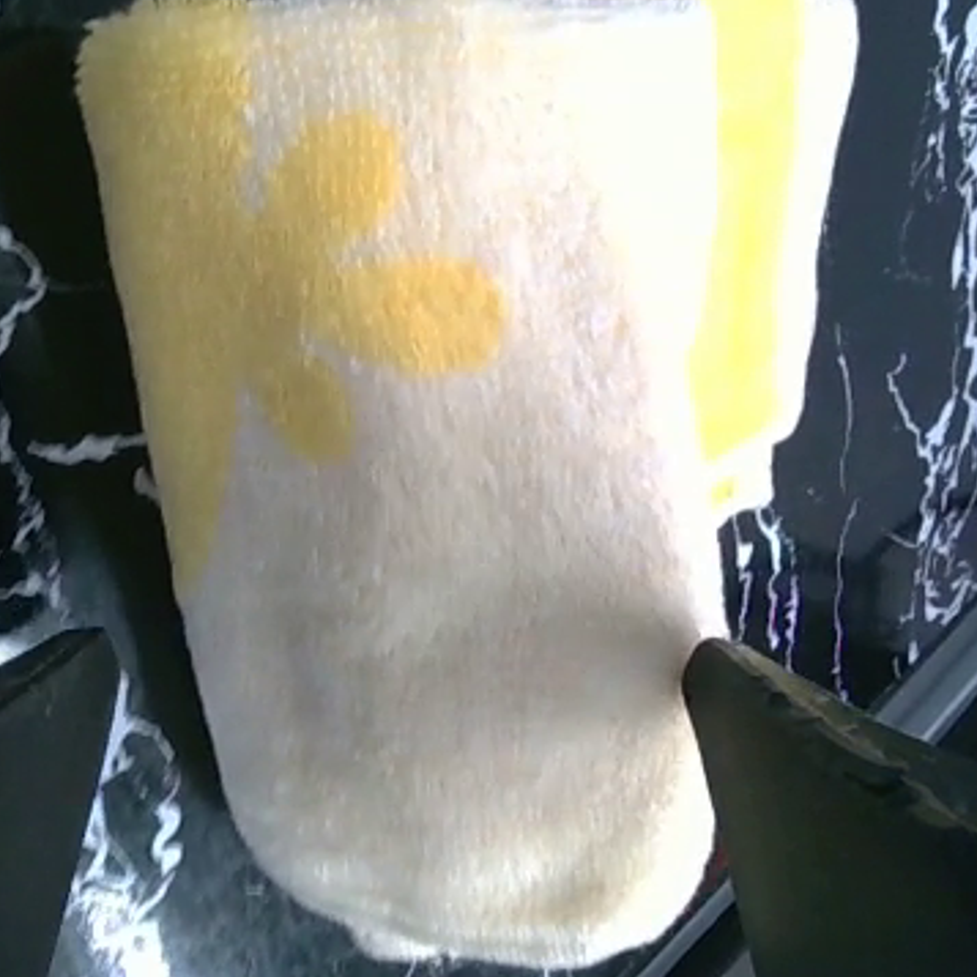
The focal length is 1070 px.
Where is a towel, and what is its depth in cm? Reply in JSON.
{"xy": [414, 206], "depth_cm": 12.0}
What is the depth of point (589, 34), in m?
0.12
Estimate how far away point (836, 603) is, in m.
0.33
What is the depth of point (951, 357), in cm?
34.3
